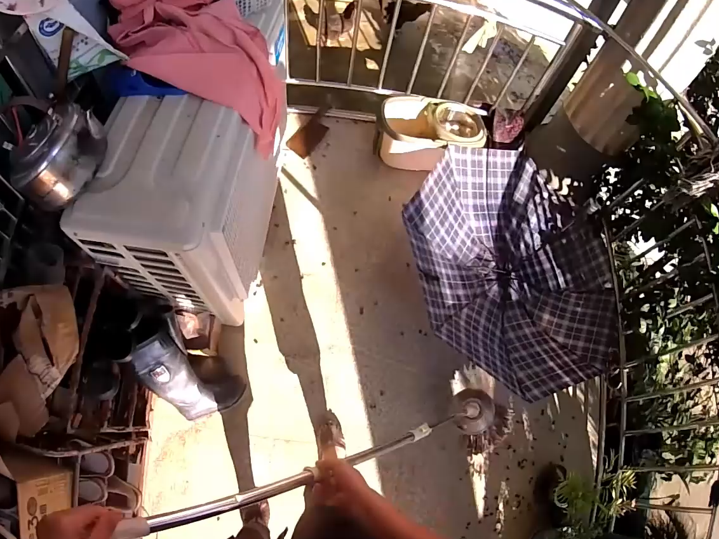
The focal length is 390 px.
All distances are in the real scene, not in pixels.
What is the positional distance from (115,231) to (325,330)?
77.9 cm

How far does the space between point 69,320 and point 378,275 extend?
0.994 meters

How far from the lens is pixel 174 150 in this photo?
2.328ft

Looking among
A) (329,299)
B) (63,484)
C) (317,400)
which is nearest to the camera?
(63,484)

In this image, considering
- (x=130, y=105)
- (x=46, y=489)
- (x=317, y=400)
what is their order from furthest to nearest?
(x=317, y=400) > (x=130, y=105) > (x=46, y=489)

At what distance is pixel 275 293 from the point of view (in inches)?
50.49

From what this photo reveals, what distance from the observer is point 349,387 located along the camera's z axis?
3.968 feet

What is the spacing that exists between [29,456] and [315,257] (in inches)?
42.35

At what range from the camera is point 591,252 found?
1438 mm

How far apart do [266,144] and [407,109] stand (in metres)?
0.795

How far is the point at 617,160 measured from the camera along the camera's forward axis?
1.297 metres

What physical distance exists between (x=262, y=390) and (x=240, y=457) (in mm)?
230

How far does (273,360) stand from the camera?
120.8 centimetres

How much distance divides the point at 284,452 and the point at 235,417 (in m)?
0.185

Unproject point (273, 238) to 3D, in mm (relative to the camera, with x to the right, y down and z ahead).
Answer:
(-302, -111, 1354)

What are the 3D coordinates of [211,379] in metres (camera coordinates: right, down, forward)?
(-0.436, 0.331, 1.072)

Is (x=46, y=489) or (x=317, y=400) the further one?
(x=317, y=400)

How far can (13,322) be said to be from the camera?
533 millimetres

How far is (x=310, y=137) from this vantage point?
1.544 meters

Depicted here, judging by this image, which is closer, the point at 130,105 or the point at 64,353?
the point at 64,353

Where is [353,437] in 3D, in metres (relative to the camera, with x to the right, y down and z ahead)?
(-0.008, 0.523, 1.140)

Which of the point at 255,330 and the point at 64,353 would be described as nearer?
the point at 64,353

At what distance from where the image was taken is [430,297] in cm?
116.6
